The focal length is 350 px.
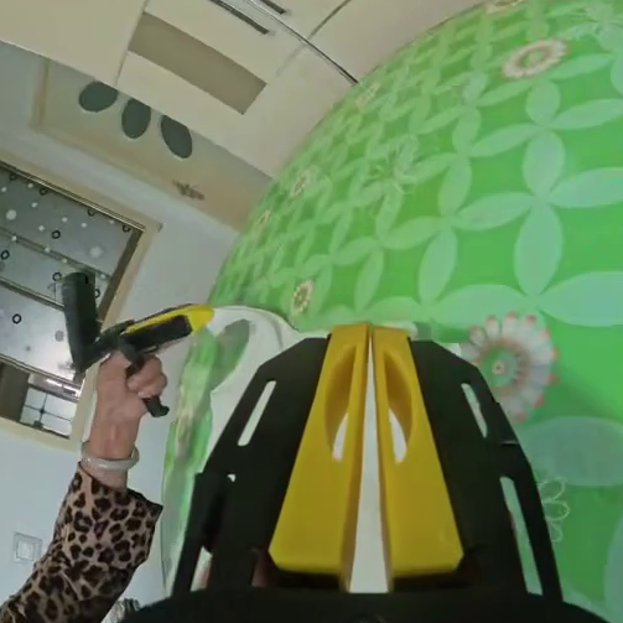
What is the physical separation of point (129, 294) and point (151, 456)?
98.8cm

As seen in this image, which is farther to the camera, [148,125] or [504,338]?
[148,125]

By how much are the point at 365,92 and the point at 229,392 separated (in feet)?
1.81

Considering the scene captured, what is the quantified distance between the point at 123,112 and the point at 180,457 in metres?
1.95

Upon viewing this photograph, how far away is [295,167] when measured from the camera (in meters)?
0.69

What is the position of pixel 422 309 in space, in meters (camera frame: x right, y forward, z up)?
(0.077, 0.237, 0.003)

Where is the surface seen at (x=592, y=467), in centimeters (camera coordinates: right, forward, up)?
(11.9, 10.6, -6.3)

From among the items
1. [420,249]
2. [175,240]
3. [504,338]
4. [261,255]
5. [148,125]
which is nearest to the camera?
[504,338]

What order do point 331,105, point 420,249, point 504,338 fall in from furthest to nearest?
point 331,105 > point 420,249 > point 504,338

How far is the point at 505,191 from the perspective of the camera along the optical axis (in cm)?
21.7

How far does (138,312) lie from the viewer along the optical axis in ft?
6.84

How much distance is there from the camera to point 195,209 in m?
2.37

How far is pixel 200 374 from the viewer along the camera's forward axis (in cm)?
64.7

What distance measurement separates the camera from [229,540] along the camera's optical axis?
0.06m

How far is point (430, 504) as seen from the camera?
0.06 m

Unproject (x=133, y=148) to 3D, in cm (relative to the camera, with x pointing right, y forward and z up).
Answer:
(-110.2, 193.1, 101.4)

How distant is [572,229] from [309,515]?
7.93 inches

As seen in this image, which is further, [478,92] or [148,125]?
[148,125]

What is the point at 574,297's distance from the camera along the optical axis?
14.7 cm

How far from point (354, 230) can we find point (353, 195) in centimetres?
6.7

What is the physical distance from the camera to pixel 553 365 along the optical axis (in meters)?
0.14

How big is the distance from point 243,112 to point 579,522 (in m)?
1.12

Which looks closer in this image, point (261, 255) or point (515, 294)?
point (515, 294)
